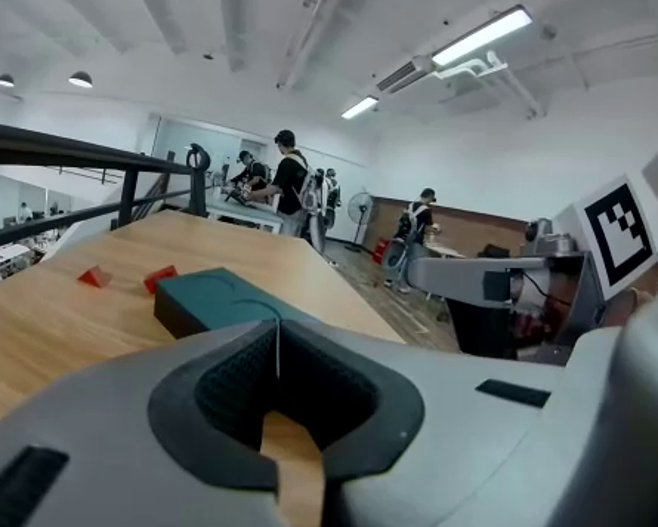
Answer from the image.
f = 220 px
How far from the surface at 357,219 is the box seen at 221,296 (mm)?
5634
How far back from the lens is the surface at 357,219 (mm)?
5763
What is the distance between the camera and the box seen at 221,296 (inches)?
12.8
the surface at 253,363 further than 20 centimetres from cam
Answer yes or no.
No.
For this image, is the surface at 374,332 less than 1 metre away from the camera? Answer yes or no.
Yes.
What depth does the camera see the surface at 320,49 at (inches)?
107.7
